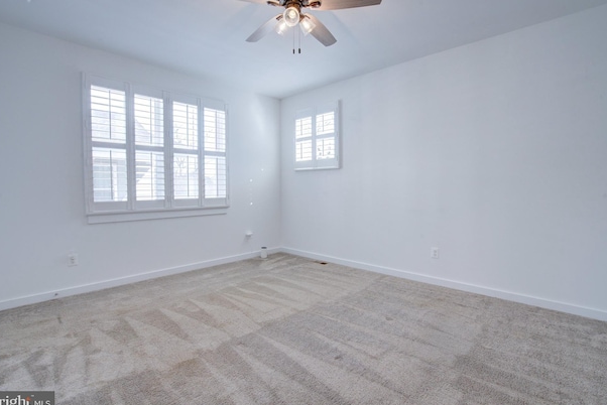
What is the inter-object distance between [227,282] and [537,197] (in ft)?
11.1

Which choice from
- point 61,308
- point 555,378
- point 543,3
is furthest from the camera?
point 61,308

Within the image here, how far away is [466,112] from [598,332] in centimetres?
225

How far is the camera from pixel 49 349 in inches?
87.4

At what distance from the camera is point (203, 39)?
10.2 ft

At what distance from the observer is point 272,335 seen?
239cm

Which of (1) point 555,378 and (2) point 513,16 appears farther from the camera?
(2) point 513,16

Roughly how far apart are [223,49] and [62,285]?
302cm

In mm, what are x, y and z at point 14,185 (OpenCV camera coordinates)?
(-2750, -160, 2948)

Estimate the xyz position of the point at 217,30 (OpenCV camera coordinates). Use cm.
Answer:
(-82, -164, 290)

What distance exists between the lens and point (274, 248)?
207 inches

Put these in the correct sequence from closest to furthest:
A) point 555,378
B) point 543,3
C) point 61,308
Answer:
point 555,378, point 543,3, point 61,308

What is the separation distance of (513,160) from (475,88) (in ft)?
2.83

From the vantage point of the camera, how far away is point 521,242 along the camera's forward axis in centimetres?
295

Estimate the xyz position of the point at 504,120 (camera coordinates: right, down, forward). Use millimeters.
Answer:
(2005, -820, 3010)

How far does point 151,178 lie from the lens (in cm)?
380

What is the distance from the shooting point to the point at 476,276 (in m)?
3.25

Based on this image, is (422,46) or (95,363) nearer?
(95,363)

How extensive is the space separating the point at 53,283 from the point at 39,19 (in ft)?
8.28

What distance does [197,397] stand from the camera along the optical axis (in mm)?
1708

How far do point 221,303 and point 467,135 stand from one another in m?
3.10

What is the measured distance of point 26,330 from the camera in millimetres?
2494
